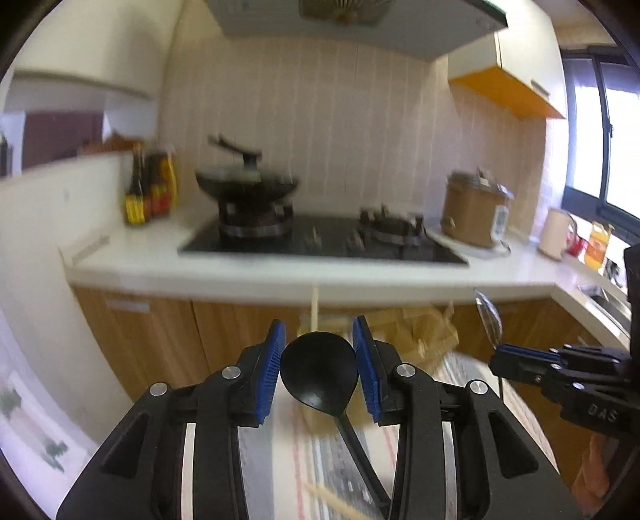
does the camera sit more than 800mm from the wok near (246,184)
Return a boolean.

False

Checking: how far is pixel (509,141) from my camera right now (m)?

It's about 0.886m away.

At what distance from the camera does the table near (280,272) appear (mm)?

About 452mm.

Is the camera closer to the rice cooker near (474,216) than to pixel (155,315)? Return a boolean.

False

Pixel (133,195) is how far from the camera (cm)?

I'd say 59.7cm.

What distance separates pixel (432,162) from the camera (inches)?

Its depth is about 36.8in.

